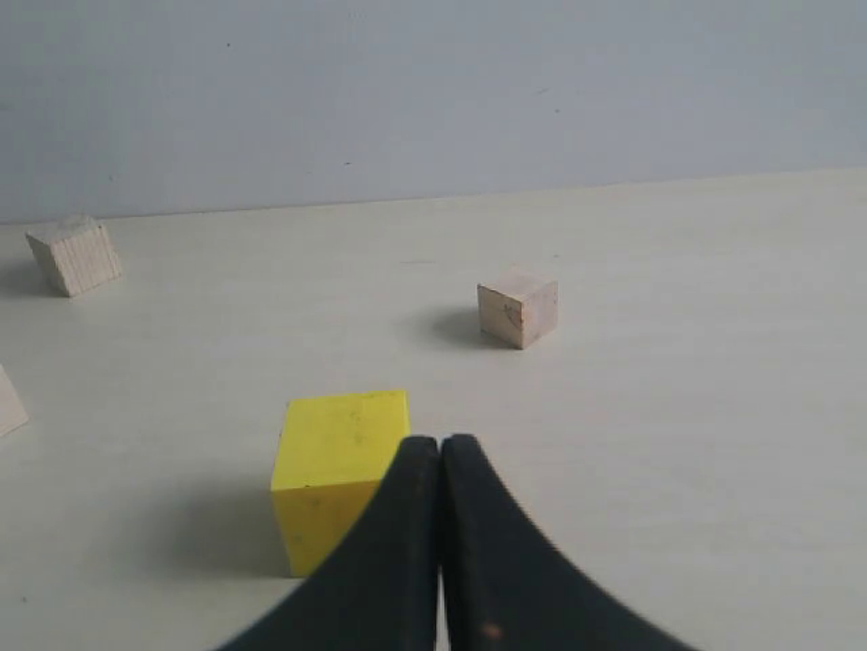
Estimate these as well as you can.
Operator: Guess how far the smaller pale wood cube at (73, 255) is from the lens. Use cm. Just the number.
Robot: 57
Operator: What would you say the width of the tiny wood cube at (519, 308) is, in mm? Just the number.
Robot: 55
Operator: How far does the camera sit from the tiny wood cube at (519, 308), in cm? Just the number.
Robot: 44
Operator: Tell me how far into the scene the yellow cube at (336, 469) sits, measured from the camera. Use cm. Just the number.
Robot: 29
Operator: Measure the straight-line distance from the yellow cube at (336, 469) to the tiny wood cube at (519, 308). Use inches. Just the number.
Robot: 7
